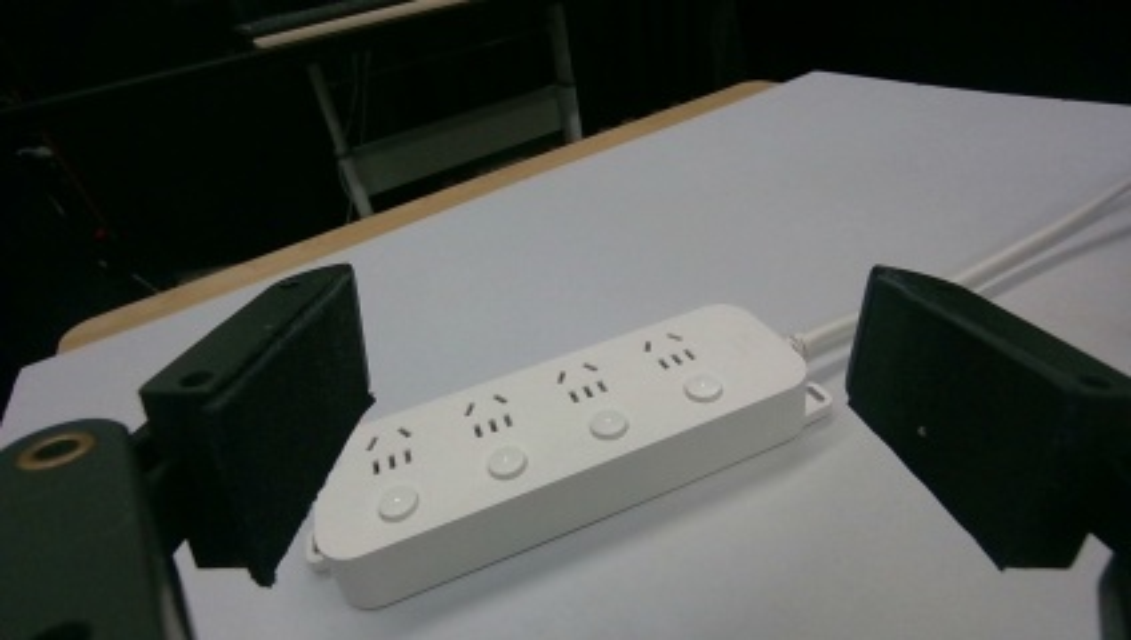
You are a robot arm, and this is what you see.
Question: How about the power strip at (558,433), does it exceed 3.3 centimetres across? (Y/N)
Answer: Y

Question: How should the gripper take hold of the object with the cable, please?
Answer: Grip its sides gently, without pulling the cable.

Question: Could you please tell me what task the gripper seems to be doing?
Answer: The gripper seems to be reaching toward a white power strip, perhaps to grasp it or press a button.

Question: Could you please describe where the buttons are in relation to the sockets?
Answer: Each round button is next to a set of socket holes, on the same top face.

